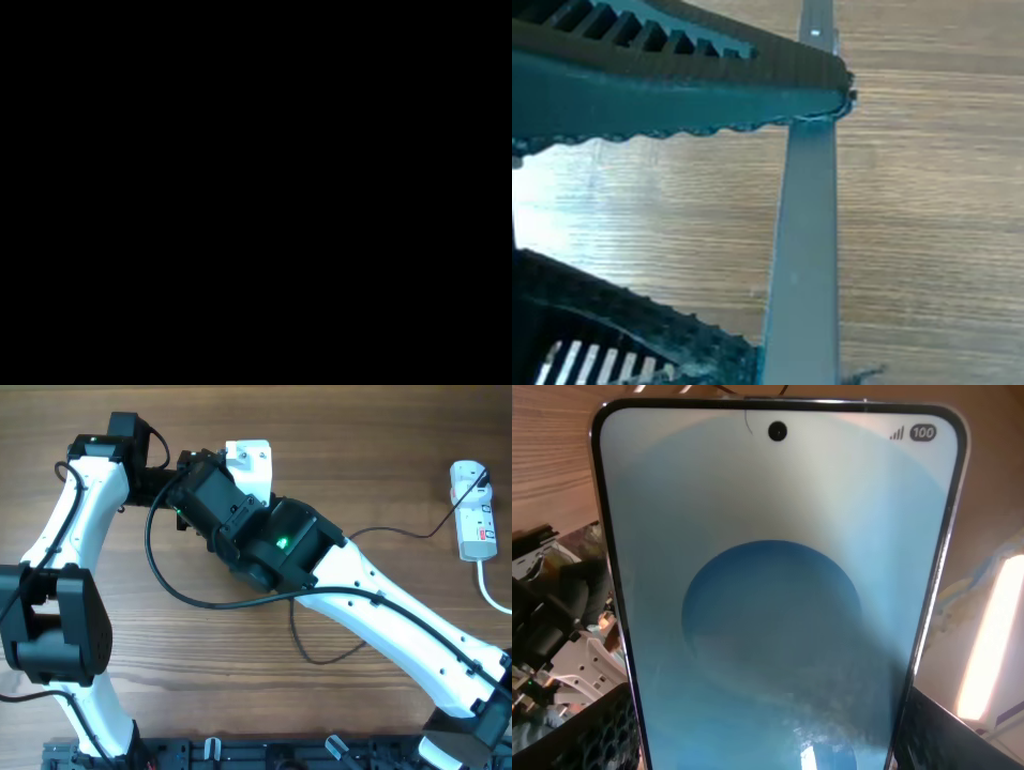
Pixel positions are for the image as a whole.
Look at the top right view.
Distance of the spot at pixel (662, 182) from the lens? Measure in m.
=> The depth is 0.397 metres.
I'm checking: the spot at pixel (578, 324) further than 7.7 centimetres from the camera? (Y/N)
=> Y
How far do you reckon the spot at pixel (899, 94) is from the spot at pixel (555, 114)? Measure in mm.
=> Around 339 millimetres, point to point.
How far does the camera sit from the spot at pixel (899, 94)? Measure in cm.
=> It's roughly 40.8 centimetres from the lens.
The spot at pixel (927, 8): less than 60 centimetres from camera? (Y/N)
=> Y
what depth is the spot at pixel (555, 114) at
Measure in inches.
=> 3.6 inches from the camera.
